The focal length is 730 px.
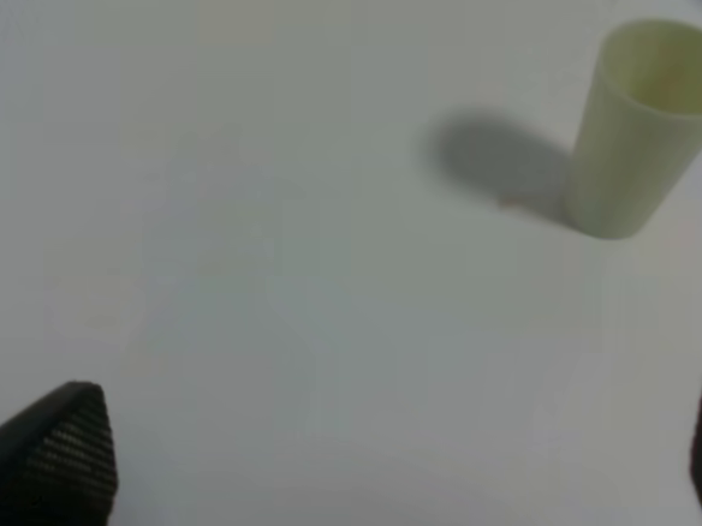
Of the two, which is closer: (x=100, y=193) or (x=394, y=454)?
(x=394, y=454)

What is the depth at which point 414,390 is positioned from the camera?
0.35 m

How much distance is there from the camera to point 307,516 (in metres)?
0.31

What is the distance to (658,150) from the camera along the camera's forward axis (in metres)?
0.34

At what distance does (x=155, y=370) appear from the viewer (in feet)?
1.16

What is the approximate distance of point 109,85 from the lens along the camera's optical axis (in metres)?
0.49

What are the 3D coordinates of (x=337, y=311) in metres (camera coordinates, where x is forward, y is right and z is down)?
(0.376, -0.007, 0.025)

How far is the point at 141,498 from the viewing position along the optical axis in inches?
12.40

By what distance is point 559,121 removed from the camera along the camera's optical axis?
468mm

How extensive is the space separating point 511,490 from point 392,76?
28.9cm

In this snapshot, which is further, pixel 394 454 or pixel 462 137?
pixel 462 137

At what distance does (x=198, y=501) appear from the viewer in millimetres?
315

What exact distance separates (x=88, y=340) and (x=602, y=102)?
272 mm

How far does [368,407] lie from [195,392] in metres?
0.08

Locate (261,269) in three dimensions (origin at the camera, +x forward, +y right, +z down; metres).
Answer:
(0.393, -0.048, 0.004)

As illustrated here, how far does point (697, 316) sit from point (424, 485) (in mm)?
170

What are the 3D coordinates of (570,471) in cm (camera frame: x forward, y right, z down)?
(32.5, 9.6, 9.1)

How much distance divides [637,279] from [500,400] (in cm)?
10.9

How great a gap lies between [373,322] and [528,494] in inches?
4.29

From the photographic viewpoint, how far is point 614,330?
371 mm
